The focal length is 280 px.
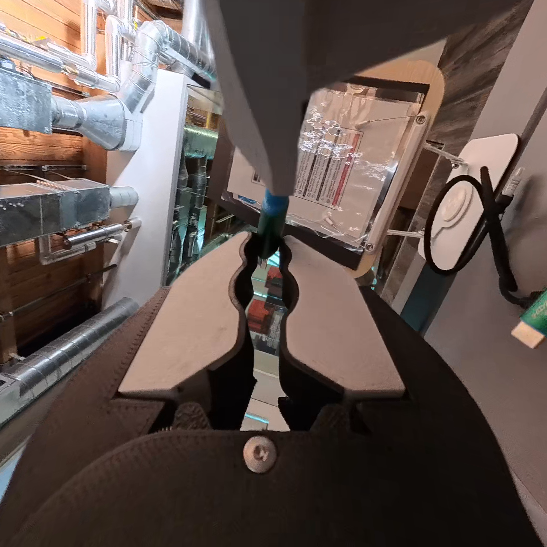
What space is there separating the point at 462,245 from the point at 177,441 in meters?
0.510

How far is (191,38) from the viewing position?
9.300 feet

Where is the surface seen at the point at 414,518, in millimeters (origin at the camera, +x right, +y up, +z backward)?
(21, -37, -46)

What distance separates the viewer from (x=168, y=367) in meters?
0.070

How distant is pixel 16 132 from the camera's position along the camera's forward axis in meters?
2.224

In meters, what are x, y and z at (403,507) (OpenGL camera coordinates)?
(0.020, -0.036, -0.047)

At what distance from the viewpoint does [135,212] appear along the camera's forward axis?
303.5cm

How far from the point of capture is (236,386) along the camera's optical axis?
0.246ft

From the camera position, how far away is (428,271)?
0.540 m

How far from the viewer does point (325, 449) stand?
0.053 m

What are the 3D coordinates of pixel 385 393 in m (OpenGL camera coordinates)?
(0.025, -0.026, -0.066)

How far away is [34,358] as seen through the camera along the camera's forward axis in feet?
7.771

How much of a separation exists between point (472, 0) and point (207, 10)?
0.141ft

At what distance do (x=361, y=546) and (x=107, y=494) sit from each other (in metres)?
0.039

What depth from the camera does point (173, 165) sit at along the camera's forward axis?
9.120ft
